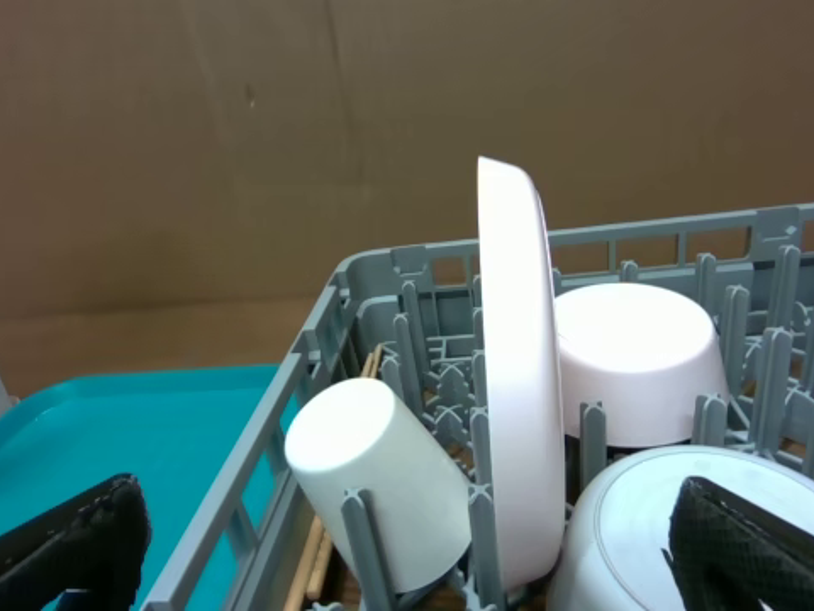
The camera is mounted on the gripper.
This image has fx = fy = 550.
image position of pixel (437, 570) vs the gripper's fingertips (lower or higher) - lower
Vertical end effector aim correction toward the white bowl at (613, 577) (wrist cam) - down
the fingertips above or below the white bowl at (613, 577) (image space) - above
